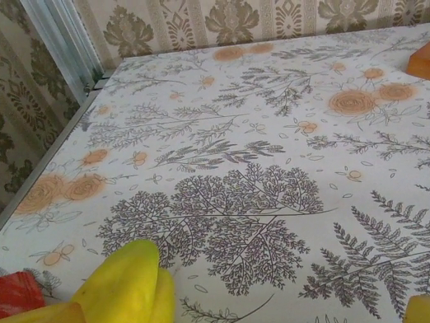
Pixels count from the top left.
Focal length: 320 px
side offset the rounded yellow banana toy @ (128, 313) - Left 0.046 m.
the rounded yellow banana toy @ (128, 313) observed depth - 0.128 m.
